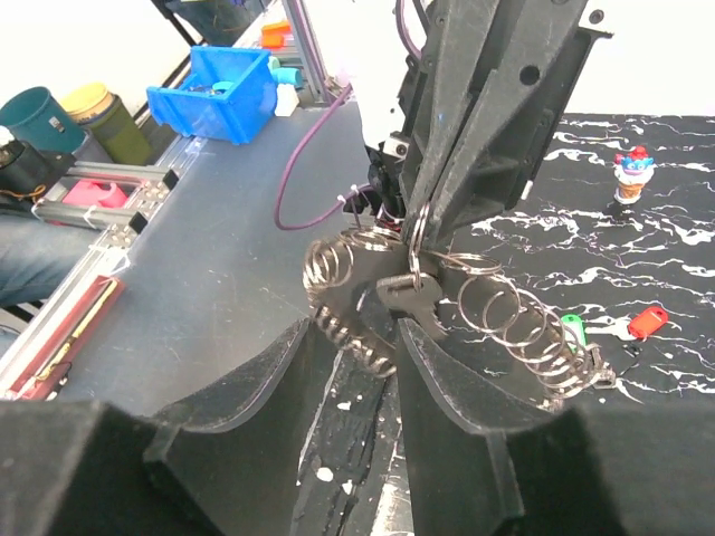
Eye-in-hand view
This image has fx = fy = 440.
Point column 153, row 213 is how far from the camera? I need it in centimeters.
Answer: 79.3 centimeters
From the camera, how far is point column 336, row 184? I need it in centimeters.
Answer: 72.9 centimeters
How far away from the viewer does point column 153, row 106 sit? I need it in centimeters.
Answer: 88.0 centimeters
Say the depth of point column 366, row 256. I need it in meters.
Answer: 0.169 meters
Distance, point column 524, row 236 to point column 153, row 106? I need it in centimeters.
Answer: 75.8 centimeters
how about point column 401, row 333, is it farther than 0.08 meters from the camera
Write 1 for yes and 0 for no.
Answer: 1
